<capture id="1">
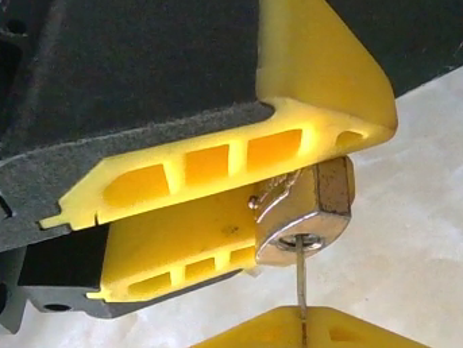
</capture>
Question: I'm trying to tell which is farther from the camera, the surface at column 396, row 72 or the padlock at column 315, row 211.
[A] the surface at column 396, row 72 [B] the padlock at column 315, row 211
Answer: A

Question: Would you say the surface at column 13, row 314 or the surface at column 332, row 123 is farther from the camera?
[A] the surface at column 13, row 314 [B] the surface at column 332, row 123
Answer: A

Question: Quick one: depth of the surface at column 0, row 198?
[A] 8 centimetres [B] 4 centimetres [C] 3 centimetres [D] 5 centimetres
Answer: A

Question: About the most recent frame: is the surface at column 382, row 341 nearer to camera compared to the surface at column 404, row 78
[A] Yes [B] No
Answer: A

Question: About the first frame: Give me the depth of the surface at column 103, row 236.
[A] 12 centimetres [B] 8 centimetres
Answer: A

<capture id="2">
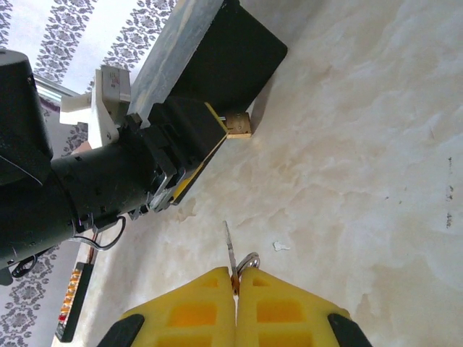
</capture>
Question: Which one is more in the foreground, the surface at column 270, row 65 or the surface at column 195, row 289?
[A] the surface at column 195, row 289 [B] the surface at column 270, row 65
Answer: A

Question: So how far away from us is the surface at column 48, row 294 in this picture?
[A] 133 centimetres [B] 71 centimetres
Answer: B

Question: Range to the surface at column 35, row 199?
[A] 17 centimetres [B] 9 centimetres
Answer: A

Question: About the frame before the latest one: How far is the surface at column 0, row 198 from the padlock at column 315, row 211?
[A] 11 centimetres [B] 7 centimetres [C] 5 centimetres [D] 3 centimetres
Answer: C

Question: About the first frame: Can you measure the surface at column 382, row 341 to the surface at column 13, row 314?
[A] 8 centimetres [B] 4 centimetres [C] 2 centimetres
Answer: A

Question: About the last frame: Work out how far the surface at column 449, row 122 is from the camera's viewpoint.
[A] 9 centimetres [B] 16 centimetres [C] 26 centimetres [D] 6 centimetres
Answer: B

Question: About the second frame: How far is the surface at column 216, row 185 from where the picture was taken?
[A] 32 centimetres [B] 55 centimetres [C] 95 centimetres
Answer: A

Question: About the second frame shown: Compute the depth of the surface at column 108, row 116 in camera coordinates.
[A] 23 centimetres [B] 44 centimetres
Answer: A

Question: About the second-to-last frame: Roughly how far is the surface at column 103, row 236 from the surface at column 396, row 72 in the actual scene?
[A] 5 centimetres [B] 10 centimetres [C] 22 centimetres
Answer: B

